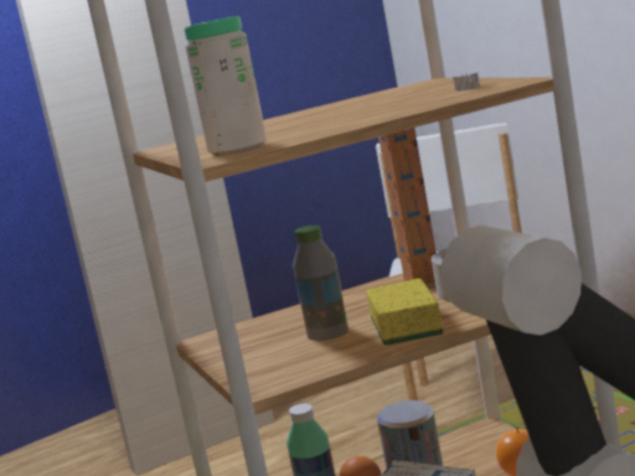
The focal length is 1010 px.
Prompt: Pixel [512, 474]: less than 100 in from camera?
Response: yep

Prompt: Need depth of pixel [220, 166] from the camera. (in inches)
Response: 39.6 in

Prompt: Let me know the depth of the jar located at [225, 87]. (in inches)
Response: 40.5 in

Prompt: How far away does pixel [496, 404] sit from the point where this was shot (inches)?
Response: 59.1 in

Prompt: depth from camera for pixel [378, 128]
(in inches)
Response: 42.1 in

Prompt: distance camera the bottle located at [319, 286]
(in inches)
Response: 46.7 in

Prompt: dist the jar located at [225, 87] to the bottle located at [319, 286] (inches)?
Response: 11.1 in

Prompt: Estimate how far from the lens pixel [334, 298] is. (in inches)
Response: 47.1 in

